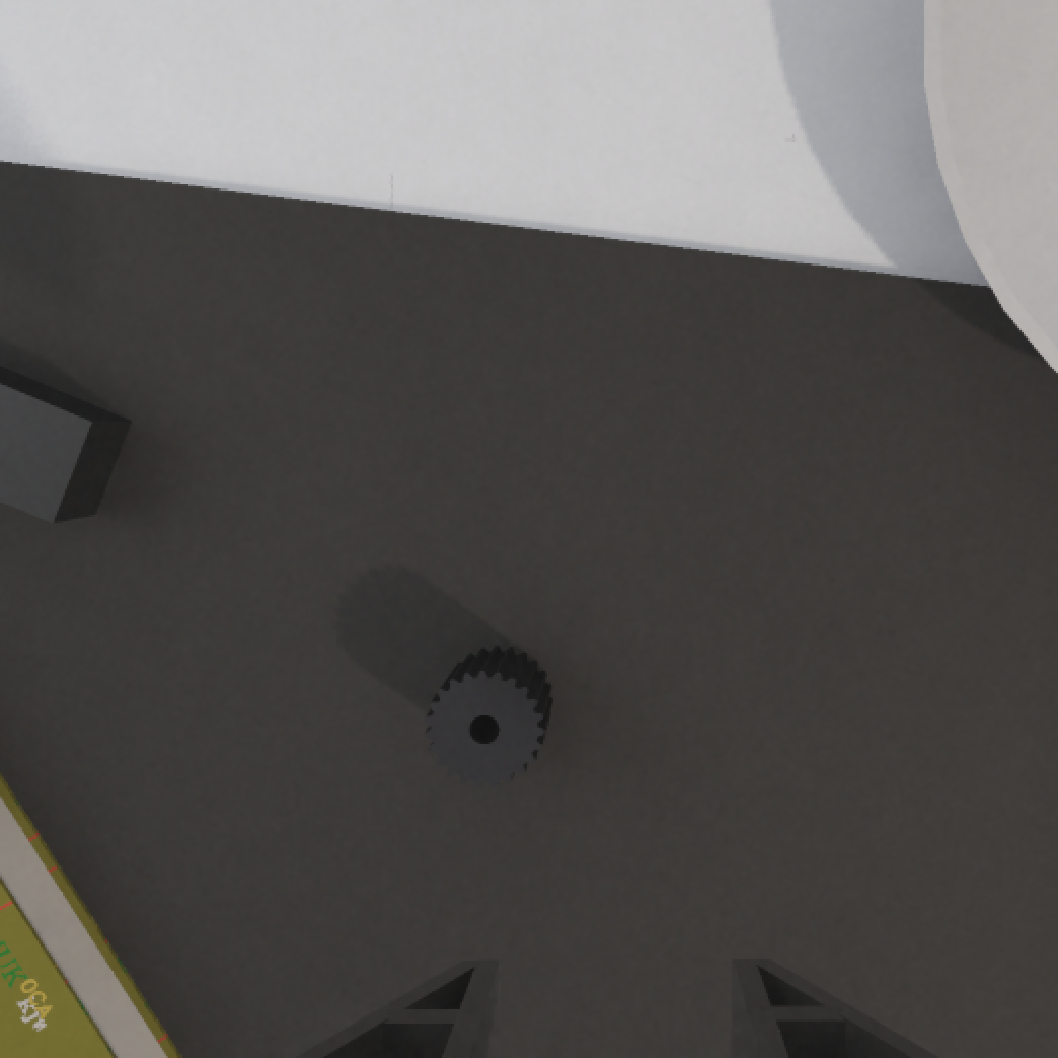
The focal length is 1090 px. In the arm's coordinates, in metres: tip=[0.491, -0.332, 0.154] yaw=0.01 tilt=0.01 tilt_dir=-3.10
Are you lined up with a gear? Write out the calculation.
Gear: pixel (497, 696)
Where the gripper would land: (625, 721)
Offset right in the image: about -0.024 m
Offset up in the image: about 0.011 m
Image right, in the arm's axes = (cos(yaw), sin(yaw)) = (cos(0.01), sin(0.01)) = (1.000, 0.010)
Image up, in the arm's axes = (-sin(yaw), cos(yaw)) = (-0.010, 1.000)
Move = offset right * image right + offset up * image up = -0.024 * (1.000, 0.010) + 0.011 * (-0.010, 1.000) = (-0.024, 0.011) m
Target = tip + move = (0.491, -0.332) + (-0.024, 0.011) = (0.467, -0.321) m
Distance to move = sqrt((-0.024)^2 + 0.011^2) = 0.026 m
Lined up (within 0.02 m)? 0.026 >= 0.02, so no
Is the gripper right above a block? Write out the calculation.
Block: pixel (19, 438)
Where the gripper would land: (625, 721)
Offset right in the image: about -0.114 m
Offset up in the image: about 0.058 m
Image right, in the arm's axes = (cos(yaw), sin(yaw)) = (cos(0.01), sin(0.01)) = (1.000, 0.010)
Image up, in the arm's axes = (-sin(yaw), cos(yaw)) = (-0.010, 1.000)
Move = offset right * image right + offset up * image up = -0.114 * (1.000, 0.010) + 0.058 * (-0.010, 1.000) = (-0.115, 0.057) m
Target = tip + move = (0.491, -0.332) + (-0.115, 0.057) = (0.376, -0.275) m
Distance to move = sqrt((-0.115)^2 + 0.057^2) = 0.128 m
Lined up (within 0.02 m)? 0.128 >= 0.02, so no
